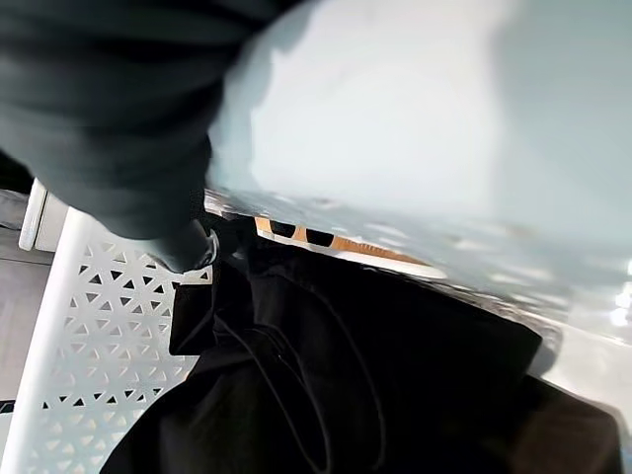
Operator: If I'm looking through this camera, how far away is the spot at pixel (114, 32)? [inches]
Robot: About 1.5 in
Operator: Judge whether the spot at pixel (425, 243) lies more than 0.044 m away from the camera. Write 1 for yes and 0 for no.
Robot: 1
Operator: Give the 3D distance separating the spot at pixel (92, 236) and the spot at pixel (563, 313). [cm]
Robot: About 20.0 cm
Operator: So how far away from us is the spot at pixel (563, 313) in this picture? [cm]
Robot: About 8.3 cm
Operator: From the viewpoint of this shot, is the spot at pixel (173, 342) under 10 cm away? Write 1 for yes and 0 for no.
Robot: 0
